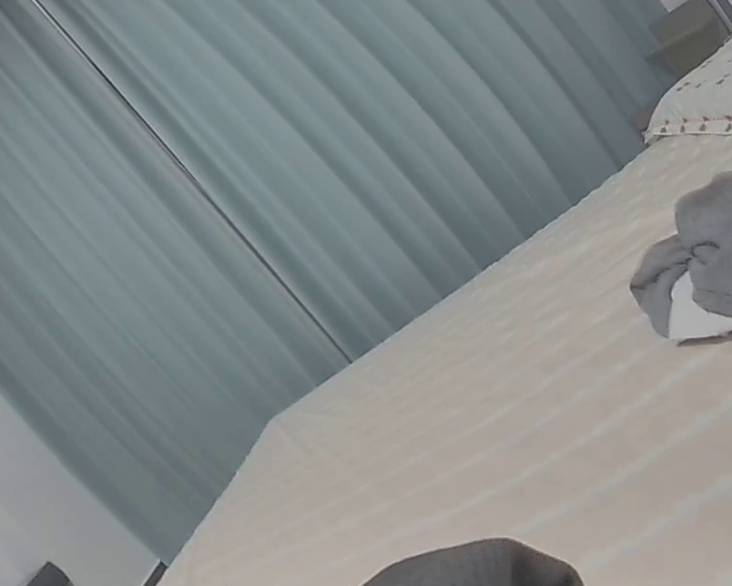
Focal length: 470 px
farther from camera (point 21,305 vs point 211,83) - Point 21,305
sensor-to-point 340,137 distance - 1.6 m
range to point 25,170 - 1.8 m
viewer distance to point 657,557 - 0.3 m
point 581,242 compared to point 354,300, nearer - Point 581,242
